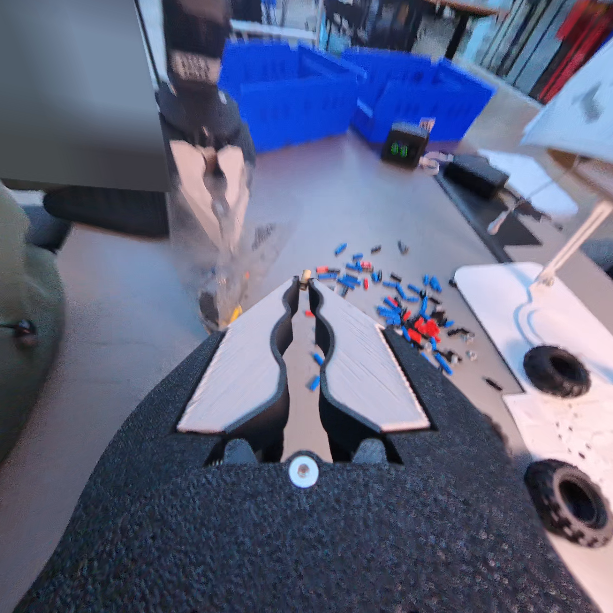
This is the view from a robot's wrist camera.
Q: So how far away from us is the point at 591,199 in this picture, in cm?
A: 195.7 cm.
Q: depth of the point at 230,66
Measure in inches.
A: 20.2 in.
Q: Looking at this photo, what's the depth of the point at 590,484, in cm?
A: 20.2 cm.
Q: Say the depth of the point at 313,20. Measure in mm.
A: 4108 mm.
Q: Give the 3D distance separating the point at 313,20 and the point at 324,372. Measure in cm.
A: 610.3 cm.
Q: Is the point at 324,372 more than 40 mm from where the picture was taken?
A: Yes.
